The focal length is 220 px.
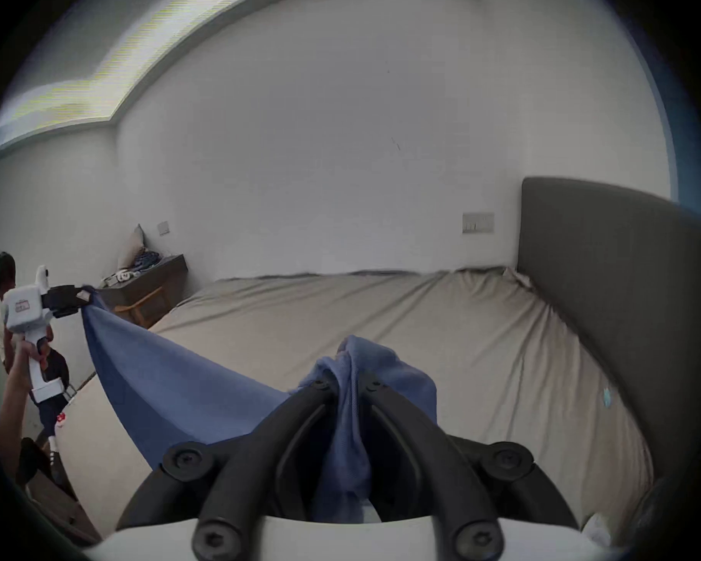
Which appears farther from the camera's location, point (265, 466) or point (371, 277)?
point (371, 277)

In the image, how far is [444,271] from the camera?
1.104 m

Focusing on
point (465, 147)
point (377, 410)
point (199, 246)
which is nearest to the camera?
point (377, 410)

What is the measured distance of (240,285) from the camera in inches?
48.96

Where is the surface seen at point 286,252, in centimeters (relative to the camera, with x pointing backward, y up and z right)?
(-122.8, 16.1, -37.1)

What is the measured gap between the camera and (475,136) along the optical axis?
790mm

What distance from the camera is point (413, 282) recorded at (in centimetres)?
102.3

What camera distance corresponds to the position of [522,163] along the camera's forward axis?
0.779 metres

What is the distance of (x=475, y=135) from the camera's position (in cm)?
78.9

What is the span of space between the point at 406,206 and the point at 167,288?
5.818ft

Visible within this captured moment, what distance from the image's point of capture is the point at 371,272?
1.186 meters

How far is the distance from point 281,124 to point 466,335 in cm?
126.9

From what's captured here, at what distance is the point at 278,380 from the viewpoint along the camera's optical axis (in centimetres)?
55.5

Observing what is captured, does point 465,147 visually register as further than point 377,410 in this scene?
Yes

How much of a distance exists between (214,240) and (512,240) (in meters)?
1.824

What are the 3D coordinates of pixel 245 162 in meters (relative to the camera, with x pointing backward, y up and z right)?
(-1.031, 0.672, -0.590)

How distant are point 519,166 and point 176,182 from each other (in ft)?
7.046

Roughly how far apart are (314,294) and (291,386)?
0.538 m

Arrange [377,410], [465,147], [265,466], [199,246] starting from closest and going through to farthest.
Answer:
1. [265,466]
2. [377,410]
3. [465,147]
4. [199,246]

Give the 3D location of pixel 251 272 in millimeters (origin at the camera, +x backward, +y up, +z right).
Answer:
(-1334, 51, -648)

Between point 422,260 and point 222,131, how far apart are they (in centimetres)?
139.2

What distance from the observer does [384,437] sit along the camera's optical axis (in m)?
0.066

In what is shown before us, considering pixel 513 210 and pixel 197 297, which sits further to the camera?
pixel 197 297
